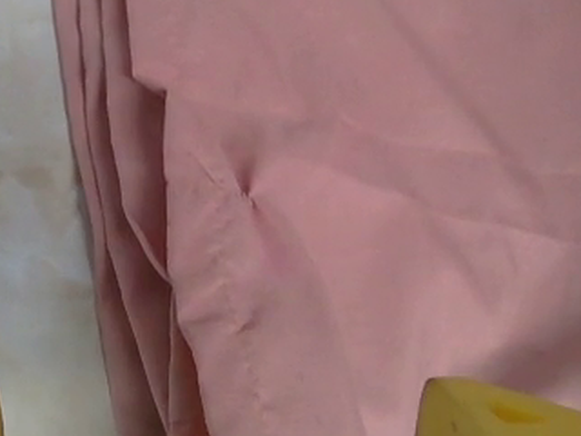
**What depth would a depth sensor at the camera report for the spot at pixel (106, 411)?**
The camera is separated from the spot at pixel (106, 411) by 20.2 cm.

**Tell me the distance between the camera and the spot at pixel (49, 271).**
The spot at pixel (49, 271) is at a depth of 20.1 cm.

**Which one is less deep in the scene, the spot at pixel (418, 313) or the spot at pixel (39, 213)?**
Looking at the spot at pixel (418, 313) and the spot at pixel (39, 213), what sits nearer the lens is the spot at pixel (39, 213).

**Need the closer of the spot at pixel (502, 257) and the spot at pixel (124, 55) to the camera.**
Of the two, the spot at pixel (502, 257) and the spot at pixel (124, 55), the one nearest the camera is the spot at pixel (124, 55).

**I'd like the distance from the camera to the spot at pixel (186, 224).**
The distance between the camera and the spot at pixel (186, 224) comes out to 20.4 cm.

